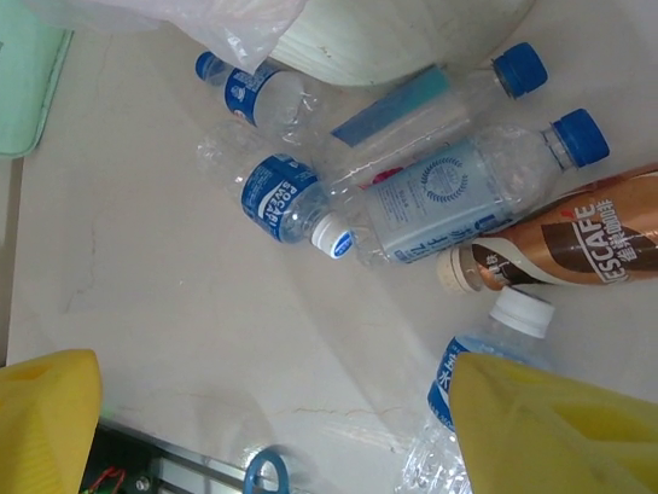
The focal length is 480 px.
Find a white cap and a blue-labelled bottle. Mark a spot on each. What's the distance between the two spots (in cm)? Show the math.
White cap: at (519, 311), depth ≈ 27.4 cm
Blue-labelled bottle: at (484, 181), depth ≈ 28.2 cm
Offset across the image ≈ 7.7 cm
Depth offset = 28.2 − 27.4 = 0.8 cm
Total distance = √(offset across the image² + depth offset²) = √(7.7² + 0.8²) = 7.7 cm
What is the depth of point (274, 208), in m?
0.36
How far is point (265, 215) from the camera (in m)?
0.37
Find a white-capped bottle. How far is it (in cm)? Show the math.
Position in the image: (278, 192)
Edges: (253, 221), (301, 163)
Size in the image = √((301 − 253)² + (221 − 163)²) = 75 px
Physical size ≈ 6.0 cm
Depth = focal length × physical size / size in the image = 480 × 6.0 / 75 = 38.4 cm
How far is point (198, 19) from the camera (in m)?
0.18
